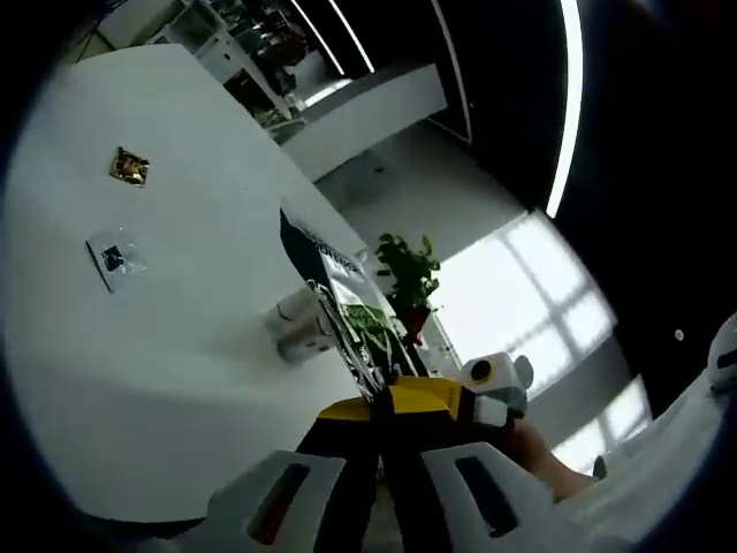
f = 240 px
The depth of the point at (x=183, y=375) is 6.4 inches.
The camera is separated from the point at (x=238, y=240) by 14.6 inches.
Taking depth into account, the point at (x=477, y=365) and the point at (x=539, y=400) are 96.1 inches apart.
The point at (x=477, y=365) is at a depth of 9.1 inches.
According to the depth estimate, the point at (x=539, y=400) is 69.3 inches from the camera.
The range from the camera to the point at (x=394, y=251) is 44.0 inches.
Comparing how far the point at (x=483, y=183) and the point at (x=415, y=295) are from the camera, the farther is the point at (x=483, y=183).
